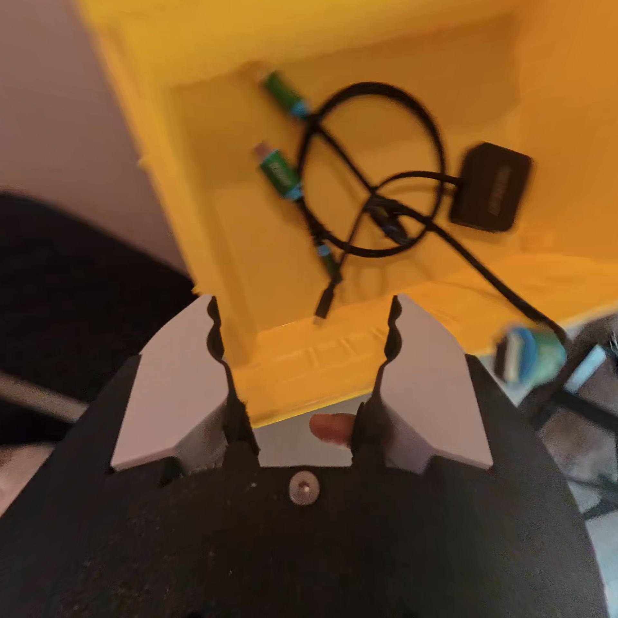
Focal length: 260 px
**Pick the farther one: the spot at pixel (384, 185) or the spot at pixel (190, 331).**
spot at pixel (384, 185)

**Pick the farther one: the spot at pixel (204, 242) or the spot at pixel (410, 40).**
spot at pixel (410, 40)

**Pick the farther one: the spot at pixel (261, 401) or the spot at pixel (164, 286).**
spot at pixel (164, 286)

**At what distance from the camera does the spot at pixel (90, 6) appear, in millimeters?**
116

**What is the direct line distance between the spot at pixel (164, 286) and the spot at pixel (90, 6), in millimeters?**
139

